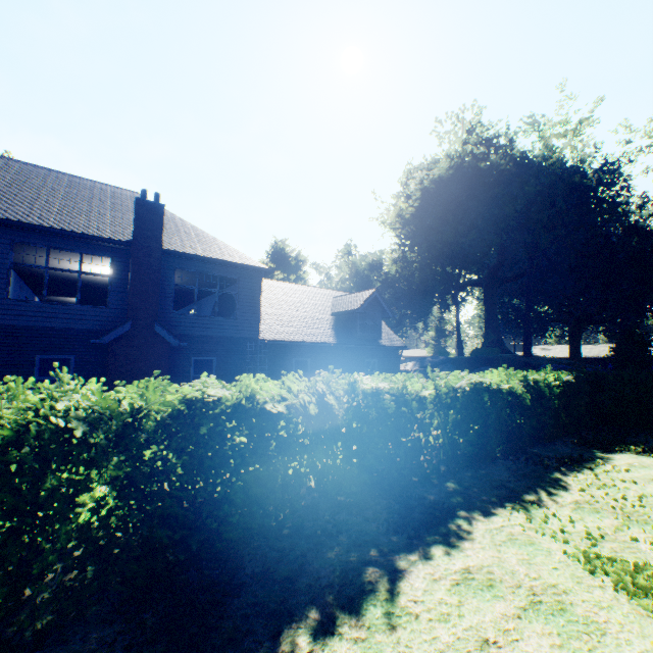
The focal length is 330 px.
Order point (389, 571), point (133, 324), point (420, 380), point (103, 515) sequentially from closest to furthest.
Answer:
point (103, 515), point (389, 571), point (420, 380), point (133, 324)

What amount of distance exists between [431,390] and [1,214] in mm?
14458

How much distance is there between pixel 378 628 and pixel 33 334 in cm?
1320

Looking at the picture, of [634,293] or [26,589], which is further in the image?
[634,293]

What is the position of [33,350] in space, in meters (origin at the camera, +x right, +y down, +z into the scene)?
(-9.88, 0.81, 11.00)

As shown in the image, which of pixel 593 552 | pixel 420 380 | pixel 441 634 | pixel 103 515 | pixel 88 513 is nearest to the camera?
pixel 441 634

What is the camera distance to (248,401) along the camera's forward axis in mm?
5281

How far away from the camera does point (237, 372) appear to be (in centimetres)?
1510

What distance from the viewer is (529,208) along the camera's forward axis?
32219 millimetres

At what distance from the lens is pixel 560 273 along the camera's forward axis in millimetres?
43125

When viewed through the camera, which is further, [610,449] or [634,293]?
[634,293]

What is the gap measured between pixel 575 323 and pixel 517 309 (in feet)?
27.2

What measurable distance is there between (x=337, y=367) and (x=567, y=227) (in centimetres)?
3662

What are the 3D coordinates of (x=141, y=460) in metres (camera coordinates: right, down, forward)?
(-2.42, 1.75, 4.27)

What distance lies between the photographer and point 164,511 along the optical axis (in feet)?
14.2

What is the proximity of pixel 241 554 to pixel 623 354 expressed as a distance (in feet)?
85.4

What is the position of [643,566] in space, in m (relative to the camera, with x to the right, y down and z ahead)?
(4.51, 3.42, 4.64)

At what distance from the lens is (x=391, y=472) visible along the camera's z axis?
22.8 ft

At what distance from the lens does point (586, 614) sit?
3.57 metres

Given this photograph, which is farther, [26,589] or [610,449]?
[610,449]

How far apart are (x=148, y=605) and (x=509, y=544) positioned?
4970mm

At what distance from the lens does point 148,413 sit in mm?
4398

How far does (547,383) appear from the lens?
11.8 m
